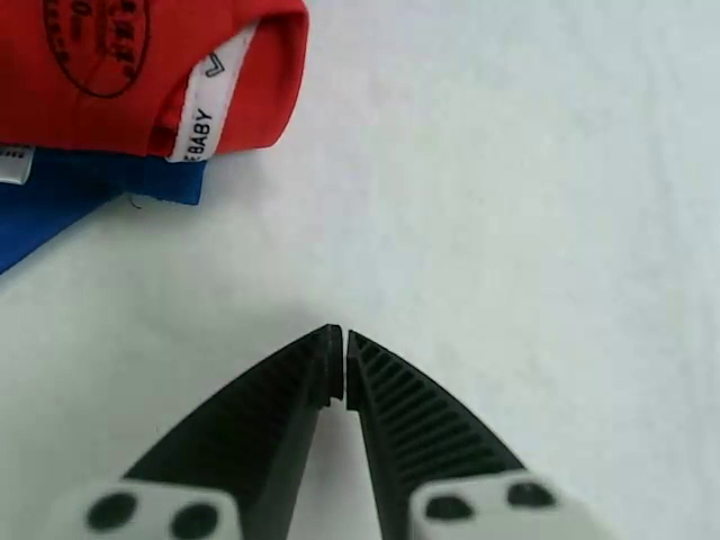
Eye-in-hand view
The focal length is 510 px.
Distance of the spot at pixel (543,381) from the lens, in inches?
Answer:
5.0 inches, roughly.
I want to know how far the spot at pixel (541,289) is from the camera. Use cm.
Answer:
I'd say 12.9 centimeters.
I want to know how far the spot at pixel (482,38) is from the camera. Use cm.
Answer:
About 13.6 centimeters from the camera.
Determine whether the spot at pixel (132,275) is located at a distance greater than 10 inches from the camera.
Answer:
no
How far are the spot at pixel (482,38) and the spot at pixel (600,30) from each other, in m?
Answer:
Close to 0.030 meters.
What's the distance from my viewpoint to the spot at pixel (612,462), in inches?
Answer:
The depth is 4.8 inches.
